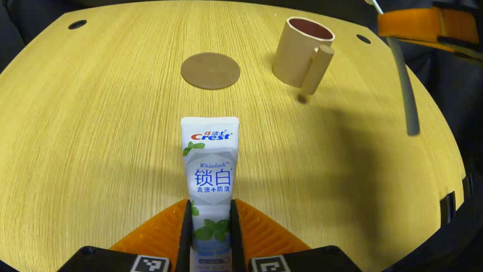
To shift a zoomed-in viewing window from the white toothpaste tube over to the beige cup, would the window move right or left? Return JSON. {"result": "right"}
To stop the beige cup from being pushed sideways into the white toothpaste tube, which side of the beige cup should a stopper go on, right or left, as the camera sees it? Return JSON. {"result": "left"}
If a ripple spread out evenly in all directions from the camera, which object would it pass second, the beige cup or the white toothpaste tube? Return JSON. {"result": "the beige cup"}
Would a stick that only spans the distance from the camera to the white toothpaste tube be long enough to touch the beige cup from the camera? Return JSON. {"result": "no"}
